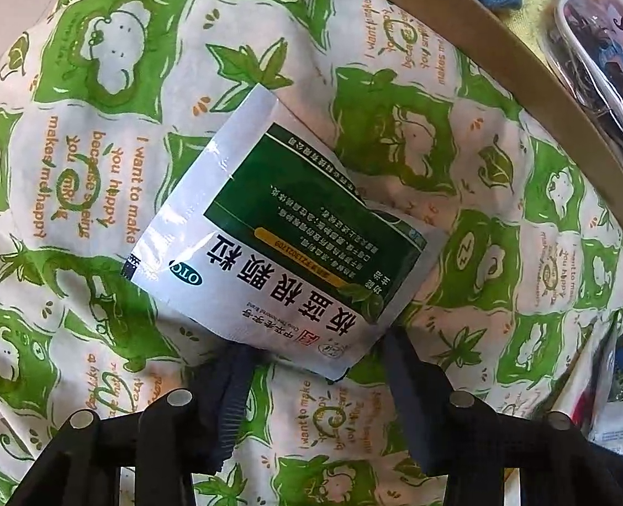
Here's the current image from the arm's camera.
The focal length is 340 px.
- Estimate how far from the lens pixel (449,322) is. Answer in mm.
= 117
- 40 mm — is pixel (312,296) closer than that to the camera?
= No.
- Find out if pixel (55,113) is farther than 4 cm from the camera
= Yes.
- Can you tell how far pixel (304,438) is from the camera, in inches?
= 5
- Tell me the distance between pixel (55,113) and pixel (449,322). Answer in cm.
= 15
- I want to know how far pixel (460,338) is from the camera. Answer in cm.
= 12
